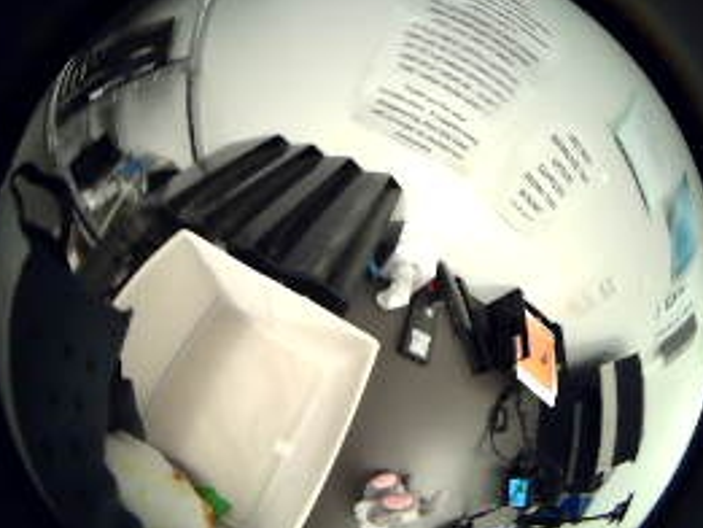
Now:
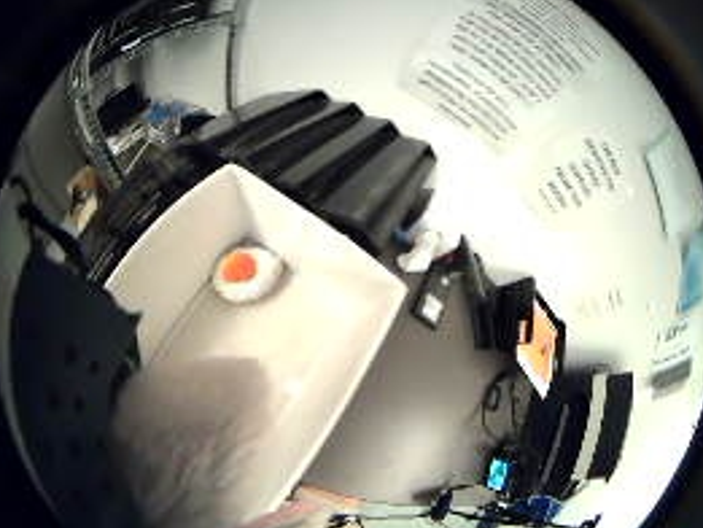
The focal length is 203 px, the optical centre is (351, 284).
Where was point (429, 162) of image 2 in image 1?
[393, 195]
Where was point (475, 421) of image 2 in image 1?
[484, 447]
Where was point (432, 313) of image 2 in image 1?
[420, 348]
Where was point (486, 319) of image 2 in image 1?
[478, 342]
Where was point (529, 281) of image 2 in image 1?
[516, 293]
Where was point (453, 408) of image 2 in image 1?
[459, 438]
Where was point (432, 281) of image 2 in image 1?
[415, 315]
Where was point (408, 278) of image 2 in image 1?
[388, 319]
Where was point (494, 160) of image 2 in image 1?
[459, 179]
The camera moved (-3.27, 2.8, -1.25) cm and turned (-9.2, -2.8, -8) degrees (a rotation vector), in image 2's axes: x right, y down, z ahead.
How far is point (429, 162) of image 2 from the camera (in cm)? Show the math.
In image 1: (393, 195)
Lens distortion: too large to triangulate
Depth by eye ~ 43.9 cm
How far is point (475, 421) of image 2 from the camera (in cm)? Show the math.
In image 1: (484, 447)
Lens distortion: too large to triangulate
Depth by eye ~ 43.3 cm
